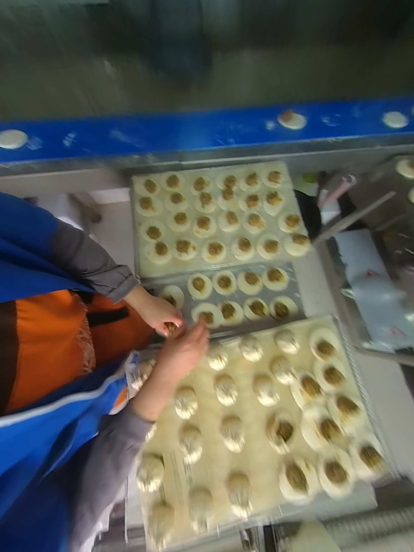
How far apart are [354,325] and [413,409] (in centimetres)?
59.6

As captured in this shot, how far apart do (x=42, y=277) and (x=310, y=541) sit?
757 millimetres

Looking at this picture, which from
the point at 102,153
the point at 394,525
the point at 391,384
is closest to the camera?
the point at 394,525

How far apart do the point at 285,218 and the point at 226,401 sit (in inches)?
23.65

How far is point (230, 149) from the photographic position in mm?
692

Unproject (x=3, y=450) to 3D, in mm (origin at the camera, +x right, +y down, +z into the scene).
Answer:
(-166, 142, 145)

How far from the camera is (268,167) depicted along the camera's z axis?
0.703m

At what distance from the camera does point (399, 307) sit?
1258 mm

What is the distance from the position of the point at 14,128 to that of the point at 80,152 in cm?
26.8

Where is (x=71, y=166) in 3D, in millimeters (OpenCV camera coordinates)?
(-507, -411, 666)

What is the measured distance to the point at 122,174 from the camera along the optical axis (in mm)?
681

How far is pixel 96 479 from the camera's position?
24.9cm

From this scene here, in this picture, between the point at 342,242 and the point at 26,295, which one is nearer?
the point at 26,295

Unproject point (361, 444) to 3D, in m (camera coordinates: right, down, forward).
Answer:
(0.386, 0.423, 0.445)

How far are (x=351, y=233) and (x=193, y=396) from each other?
1.601 metres

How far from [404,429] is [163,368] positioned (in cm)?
178.3

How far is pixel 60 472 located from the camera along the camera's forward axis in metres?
0.273

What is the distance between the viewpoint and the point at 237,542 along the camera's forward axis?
0.405 m

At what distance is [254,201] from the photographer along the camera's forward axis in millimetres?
638

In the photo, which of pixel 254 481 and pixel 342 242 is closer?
pixel 254 481

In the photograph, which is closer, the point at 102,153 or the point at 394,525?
the point at 394,525

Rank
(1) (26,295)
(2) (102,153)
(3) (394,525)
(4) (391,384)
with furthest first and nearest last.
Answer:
(4) (391,384), (2) (102,153), (3) (394,525), (1) (26,295)

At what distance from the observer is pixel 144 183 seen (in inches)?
25.67
